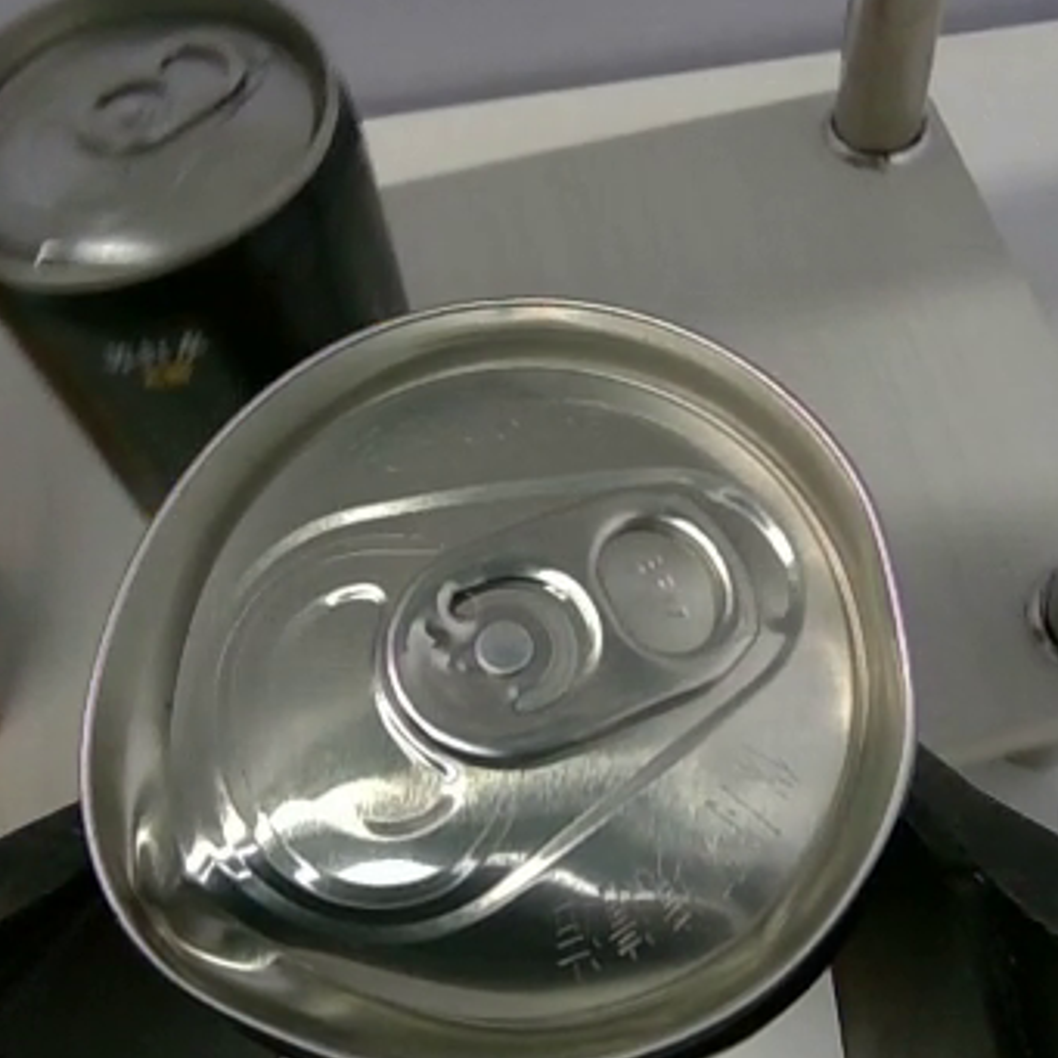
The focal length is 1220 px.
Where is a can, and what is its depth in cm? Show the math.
Location: (147, 172)
Edge pixels: (3, 324), (335, 75)
Apparent size = √((335 - 3)² + (324 - 75)²) = 415 px
Actual size ≈ 5.4 cm
Depth = focal length × actual size / apparent size = 1220 × 5.4 / 415 = 15.9 cm
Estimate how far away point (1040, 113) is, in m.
0.435
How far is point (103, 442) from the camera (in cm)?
18.1
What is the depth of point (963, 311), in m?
0.315
